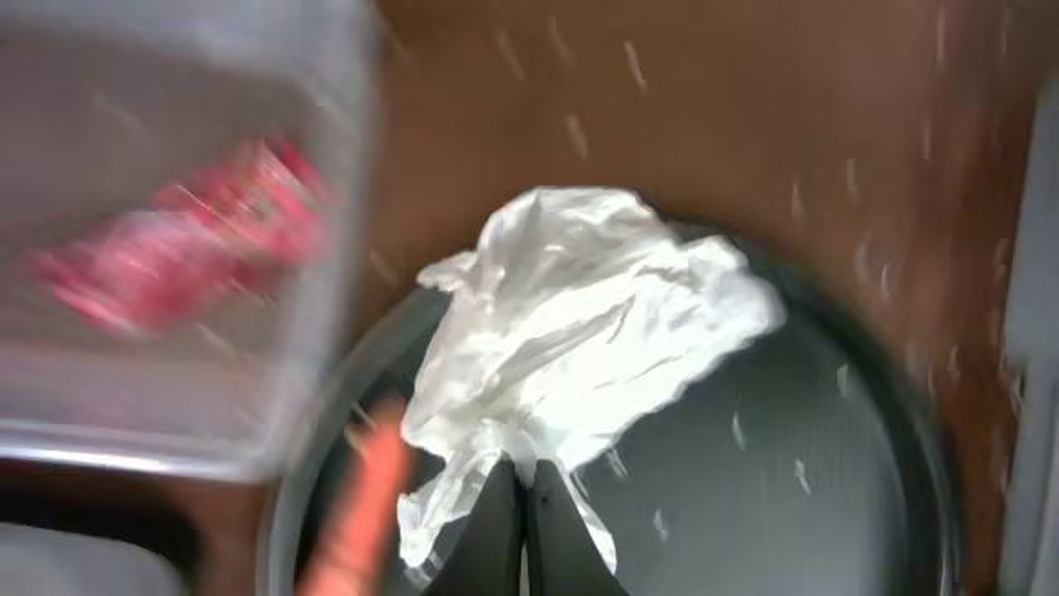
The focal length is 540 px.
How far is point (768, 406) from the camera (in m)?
0.301
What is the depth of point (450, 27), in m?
0.287
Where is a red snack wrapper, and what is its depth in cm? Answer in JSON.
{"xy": [182, 249], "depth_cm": 26.5}
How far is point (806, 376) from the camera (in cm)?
30.3
